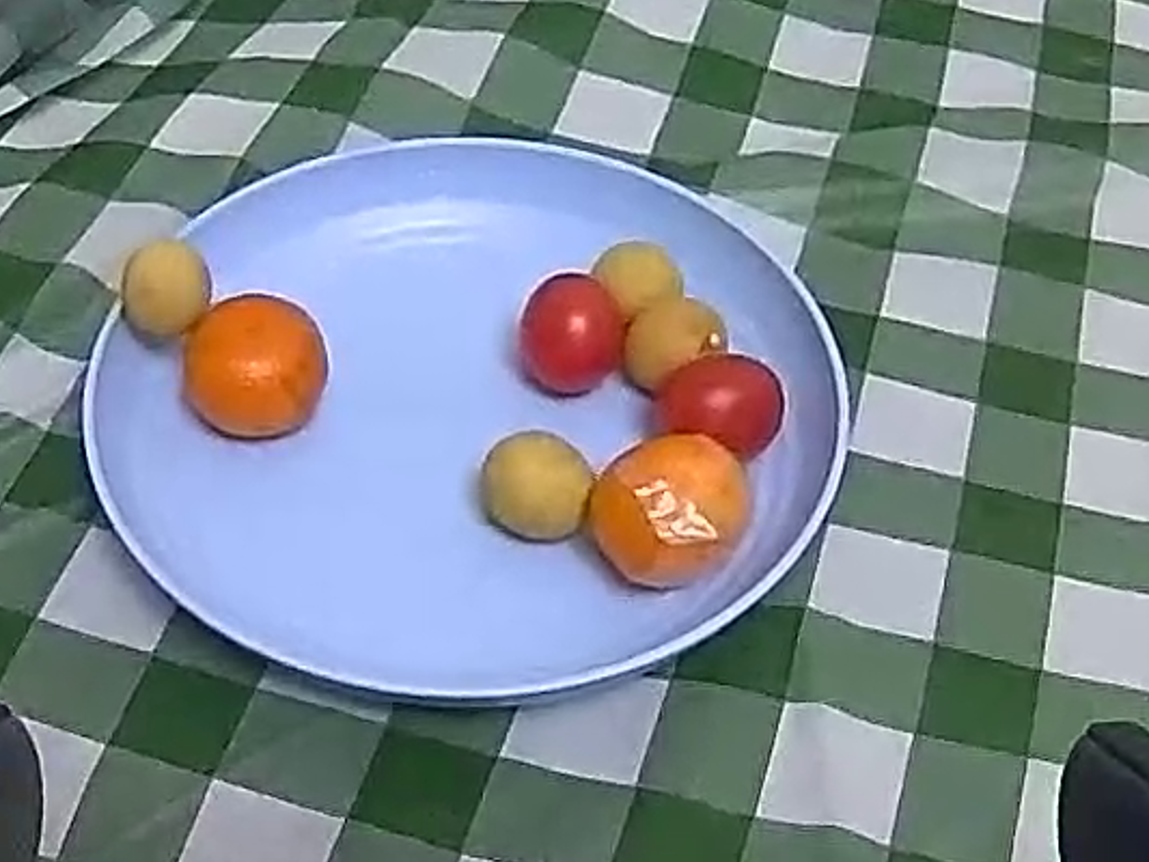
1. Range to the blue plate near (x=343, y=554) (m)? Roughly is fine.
Somewhere near 0.40m.
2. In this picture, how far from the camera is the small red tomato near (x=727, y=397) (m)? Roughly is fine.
It's roughly 0.42m from the lens.
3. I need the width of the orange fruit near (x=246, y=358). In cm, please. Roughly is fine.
The orange fruit near (x=246, y=358): about 4cm.
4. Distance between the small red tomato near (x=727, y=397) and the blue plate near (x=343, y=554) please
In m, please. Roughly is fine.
Somewhere around 0.11m.
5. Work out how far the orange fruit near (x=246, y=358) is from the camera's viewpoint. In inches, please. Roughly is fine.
Estimated at 16in.
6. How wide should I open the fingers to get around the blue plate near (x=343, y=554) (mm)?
197mm
